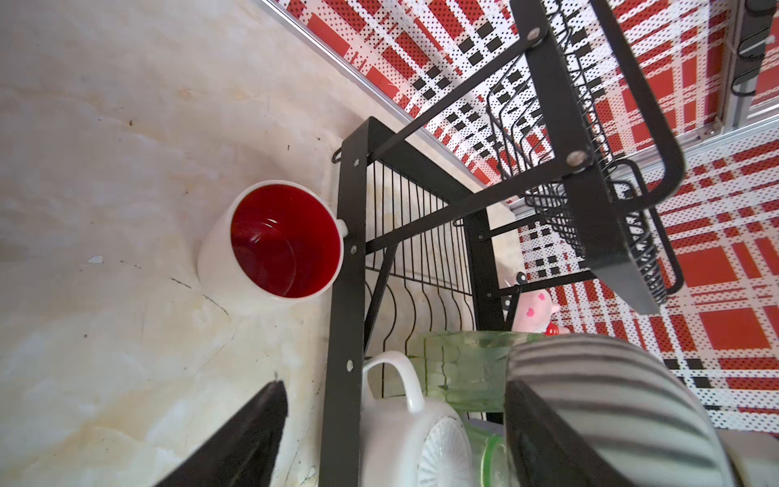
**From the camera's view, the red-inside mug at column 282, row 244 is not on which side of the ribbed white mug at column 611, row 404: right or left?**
right

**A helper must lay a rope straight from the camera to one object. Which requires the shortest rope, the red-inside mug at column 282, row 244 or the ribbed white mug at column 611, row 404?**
the ribbed white mug

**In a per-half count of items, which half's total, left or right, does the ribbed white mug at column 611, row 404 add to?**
right

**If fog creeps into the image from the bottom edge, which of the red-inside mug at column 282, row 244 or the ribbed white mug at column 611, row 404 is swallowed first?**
the ribbed white mug

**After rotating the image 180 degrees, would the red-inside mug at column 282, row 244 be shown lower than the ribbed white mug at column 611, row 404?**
yes

